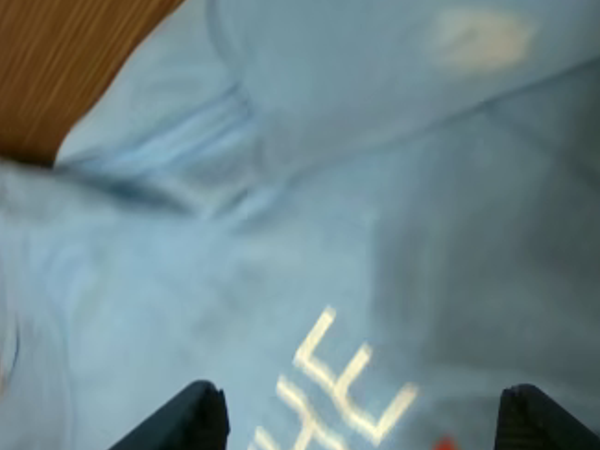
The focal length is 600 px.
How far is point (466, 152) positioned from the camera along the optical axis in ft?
0.390

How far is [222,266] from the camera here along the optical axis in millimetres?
172

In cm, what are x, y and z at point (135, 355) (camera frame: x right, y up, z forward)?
(-5.5, -4.4, 21.1)

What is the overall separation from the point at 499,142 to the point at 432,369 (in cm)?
5.6

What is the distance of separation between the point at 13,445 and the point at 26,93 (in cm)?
17.0

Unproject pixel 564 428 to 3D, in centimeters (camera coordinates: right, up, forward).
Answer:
(3.3, -2.6, 7.3)

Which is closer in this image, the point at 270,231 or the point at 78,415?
the point at 270,231

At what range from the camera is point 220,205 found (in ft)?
0.538

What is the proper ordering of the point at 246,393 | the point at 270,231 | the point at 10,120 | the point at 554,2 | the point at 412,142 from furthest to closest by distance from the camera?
the point at 10,120
the point at 246,393
the point at 270,231
the point at 412,142
the point at 554,2

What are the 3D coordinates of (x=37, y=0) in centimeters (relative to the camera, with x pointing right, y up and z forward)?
(-8.4, 7.3, 19.9)

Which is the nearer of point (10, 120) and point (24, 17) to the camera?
point (24, 17)

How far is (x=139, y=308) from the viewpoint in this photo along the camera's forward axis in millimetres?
201

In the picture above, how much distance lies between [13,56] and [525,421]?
0.208 metres

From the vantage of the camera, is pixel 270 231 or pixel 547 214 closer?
pixel 547 214

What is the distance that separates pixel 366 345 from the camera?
14.9 centimetres

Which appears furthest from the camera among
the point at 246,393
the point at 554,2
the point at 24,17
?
the point at 24,17

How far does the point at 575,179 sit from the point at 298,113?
6.1 cm

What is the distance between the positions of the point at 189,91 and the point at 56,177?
7.0cm

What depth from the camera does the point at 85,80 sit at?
196 mm

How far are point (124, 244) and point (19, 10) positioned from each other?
0.089 metres

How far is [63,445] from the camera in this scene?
0.265 m

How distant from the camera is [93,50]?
0.189 m

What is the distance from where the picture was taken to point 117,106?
164 millimetres
